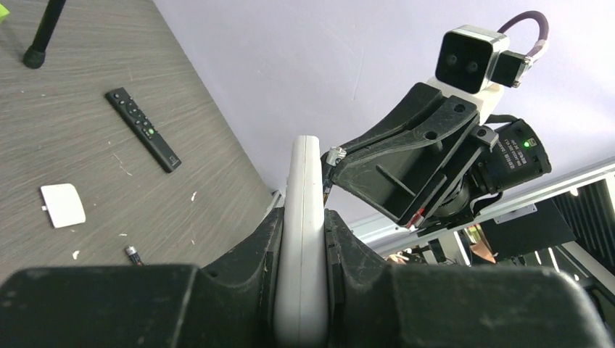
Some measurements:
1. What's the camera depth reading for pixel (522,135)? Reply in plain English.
Pixel (522,135) lies at roughly 273mm from the camera.
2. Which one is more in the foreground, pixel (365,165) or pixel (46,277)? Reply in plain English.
Of pixel (365,165) and pixel (46,277), the one in front from the camera's view is pixel (46,277).
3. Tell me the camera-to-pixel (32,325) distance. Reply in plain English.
The camera sees pixel (32,325) at a depth of 30mm.
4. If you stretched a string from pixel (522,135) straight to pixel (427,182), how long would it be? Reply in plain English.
Going straight from pixel (522,135) to pixel (427,182) covers 120mm.
